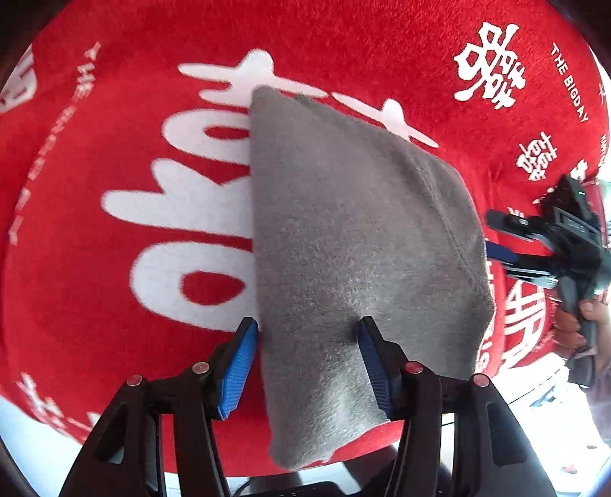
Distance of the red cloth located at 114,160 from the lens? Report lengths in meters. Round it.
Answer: 0.15 meters
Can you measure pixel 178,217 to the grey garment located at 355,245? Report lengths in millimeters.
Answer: 131 millimeters
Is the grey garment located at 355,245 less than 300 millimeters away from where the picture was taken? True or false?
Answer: true
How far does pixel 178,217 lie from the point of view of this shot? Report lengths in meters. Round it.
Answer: 0.16 meters
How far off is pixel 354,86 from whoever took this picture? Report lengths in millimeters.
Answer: 239 millimeters
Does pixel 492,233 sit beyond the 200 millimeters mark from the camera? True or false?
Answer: true
